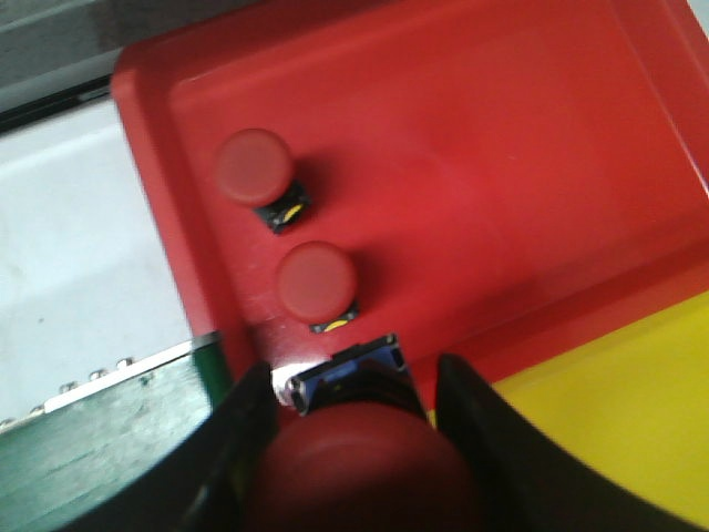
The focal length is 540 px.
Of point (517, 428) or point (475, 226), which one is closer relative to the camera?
point (517, 428)

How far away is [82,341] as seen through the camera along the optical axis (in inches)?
12.53

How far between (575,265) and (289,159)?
181 millimetres

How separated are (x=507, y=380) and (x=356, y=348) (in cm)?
20.4

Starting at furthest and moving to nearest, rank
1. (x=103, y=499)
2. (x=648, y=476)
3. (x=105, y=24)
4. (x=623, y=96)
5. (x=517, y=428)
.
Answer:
(x=623, y=96) → (x=648, y=476) → (x=105, y=24) → (x=103, y=499) → (x=517, y=428)

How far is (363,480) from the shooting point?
3.13 inches

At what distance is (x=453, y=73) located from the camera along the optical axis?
1.125 feet

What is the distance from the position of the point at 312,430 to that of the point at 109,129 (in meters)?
0.312

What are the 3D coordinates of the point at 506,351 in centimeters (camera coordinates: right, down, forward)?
(8.2, 5.2, 28.8)

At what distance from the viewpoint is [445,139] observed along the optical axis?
33.6cm

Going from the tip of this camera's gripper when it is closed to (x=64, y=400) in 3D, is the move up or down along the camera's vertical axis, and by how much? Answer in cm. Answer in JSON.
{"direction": "down", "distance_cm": 3.4}

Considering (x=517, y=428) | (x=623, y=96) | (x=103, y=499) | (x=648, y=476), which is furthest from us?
(x=623, y=96)

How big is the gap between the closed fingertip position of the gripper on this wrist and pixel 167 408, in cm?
16.0

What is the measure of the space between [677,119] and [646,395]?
0.167m

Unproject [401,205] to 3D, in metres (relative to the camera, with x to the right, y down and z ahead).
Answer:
(0.030, -0.029, 0.328)

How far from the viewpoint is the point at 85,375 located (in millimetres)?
315

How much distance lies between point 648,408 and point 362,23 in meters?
0.285

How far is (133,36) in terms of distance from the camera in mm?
282

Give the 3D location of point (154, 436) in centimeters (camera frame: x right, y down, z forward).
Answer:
(-8.8, 8.1, 24.5)

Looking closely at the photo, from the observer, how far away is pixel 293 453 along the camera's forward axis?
0.083 meters

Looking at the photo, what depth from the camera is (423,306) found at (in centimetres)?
31.9

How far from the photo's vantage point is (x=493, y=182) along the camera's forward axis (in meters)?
0.331

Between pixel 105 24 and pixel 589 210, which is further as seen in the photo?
pixel 589 210

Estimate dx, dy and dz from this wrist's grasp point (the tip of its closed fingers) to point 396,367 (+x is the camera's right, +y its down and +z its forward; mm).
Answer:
(7, -6, 9)

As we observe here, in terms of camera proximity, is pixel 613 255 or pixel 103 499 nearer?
pixel 103 499

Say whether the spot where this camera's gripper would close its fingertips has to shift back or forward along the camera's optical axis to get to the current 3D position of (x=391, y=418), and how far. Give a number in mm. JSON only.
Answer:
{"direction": "back", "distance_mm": 31}

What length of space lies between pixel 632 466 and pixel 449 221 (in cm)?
17.0
